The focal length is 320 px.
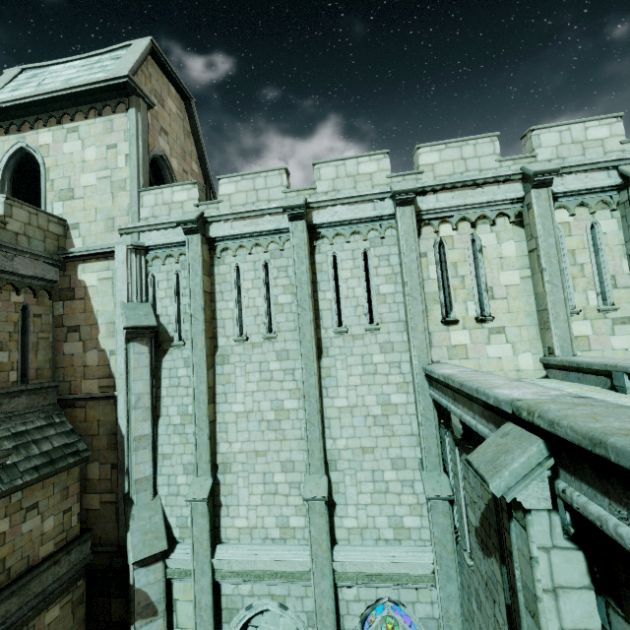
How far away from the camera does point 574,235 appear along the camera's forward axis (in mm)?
8992

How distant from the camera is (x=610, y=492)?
2375 mm

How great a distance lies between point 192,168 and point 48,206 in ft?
20.7

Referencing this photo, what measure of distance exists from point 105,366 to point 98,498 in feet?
13.8

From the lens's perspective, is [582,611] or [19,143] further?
[19,143]

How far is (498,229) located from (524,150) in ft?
8.89

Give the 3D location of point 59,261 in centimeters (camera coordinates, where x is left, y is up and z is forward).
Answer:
(869, 183, 1072)

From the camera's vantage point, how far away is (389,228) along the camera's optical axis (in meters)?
9.74

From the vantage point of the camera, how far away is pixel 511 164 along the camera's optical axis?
30.1 ft

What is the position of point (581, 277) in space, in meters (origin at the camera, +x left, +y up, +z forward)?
(-7.50, 1.07, 8.88)

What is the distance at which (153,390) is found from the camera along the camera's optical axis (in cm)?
1006

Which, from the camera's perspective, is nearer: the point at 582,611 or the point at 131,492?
the point at 582,611

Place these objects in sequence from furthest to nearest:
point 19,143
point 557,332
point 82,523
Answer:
point 19,143 → point 82,523 → point 557,332

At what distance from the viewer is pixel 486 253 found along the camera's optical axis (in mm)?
9297

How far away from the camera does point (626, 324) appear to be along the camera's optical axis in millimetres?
8609

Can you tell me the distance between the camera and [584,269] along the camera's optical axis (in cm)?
888

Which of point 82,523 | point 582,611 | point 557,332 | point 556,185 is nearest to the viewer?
point 582,611

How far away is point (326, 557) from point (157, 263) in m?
10.3

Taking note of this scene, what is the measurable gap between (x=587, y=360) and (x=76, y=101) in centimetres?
1749

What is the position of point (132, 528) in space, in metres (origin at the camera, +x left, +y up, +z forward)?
(5.17, -6.03, 8.91)

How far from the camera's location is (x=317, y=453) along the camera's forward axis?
8.95 metres

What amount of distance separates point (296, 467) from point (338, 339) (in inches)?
156
